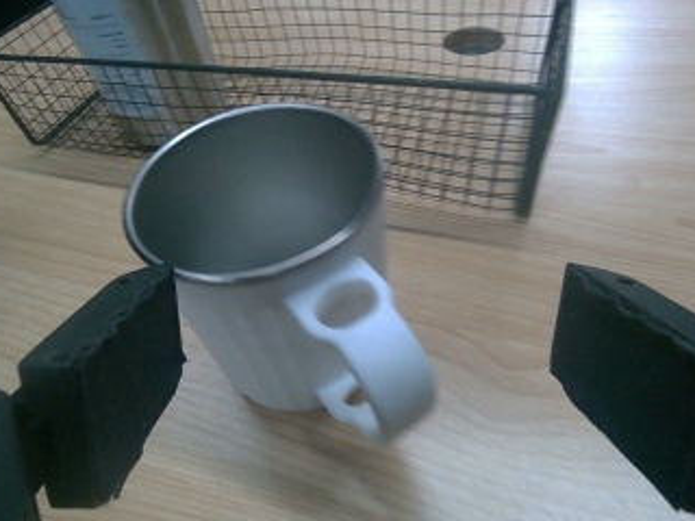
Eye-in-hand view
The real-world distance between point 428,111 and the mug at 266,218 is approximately 184mm.
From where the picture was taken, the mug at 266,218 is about 207mm away.
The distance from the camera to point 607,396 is 79mm.
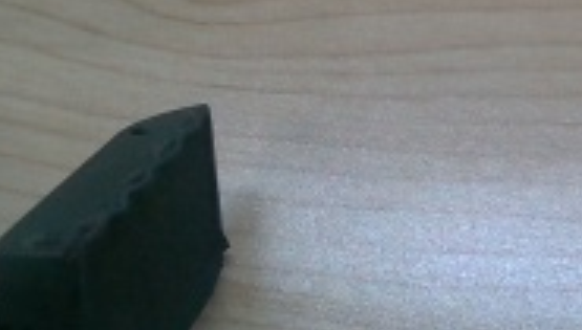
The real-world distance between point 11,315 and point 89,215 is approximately 11mm.
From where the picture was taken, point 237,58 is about 123mm away.
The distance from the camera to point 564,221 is 101mm.
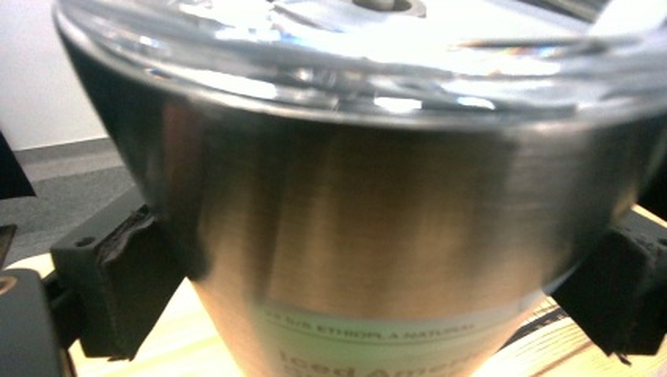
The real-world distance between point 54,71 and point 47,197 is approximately 497mm.
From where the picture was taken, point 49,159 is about 1510mm away.
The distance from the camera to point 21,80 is 1304mm.
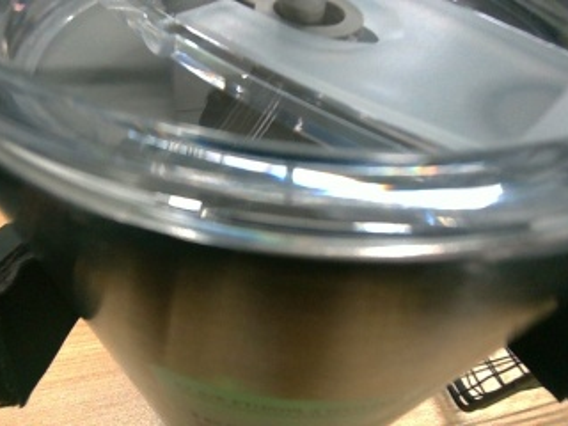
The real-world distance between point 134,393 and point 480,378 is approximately 153mm.
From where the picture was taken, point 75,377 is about 165mm away.
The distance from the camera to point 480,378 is 178mm.
